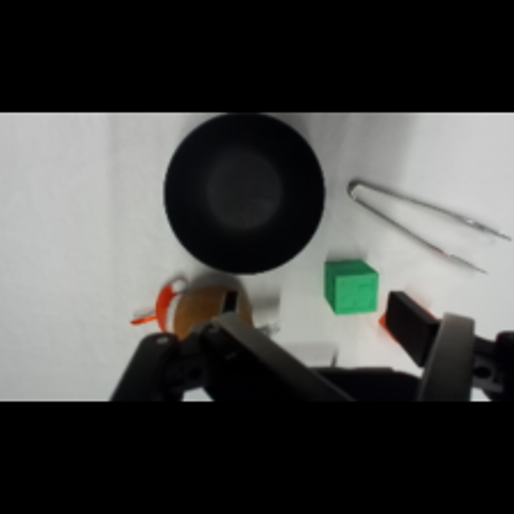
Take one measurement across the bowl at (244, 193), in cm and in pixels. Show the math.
Physical span ≈ 17.8 cm
Opposite edges: (164, 195), (324, 195)
Span in the image = 324 − 164 = 160 px
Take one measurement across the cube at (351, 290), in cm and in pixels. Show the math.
Physical span ≈ 7.3 cm
Opposite edges: (351, 260), (351, 313)
Span in the image = 313 − 260 = 53 px
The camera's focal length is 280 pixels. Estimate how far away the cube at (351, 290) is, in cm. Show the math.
Depth = focal length × physical span ÷ span in the image = 280 × 7.3 ÷ 53 = 38.6 cm
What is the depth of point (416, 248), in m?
0.401
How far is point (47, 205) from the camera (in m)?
0.348
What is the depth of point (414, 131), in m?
0.351
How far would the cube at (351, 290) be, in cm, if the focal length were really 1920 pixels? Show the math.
Depth = focal length × physical span ÷ span in the image = 1920 × 7.3 ÷ 53 = 264.5 cm
